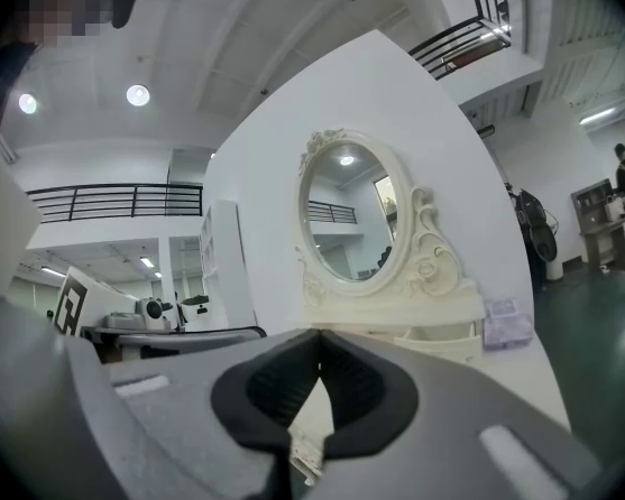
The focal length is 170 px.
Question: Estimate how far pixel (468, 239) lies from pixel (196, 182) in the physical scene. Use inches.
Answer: ~206 inches.

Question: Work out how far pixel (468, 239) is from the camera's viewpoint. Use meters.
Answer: ~0.35 meters.

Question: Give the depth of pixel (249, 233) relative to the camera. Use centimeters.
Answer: ~136 centimeters.

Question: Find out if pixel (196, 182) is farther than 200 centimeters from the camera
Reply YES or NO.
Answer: YES.

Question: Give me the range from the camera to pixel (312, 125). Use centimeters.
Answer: ~74 centimeters.

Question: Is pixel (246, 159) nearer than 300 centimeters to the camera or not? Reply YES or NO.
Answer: YES.

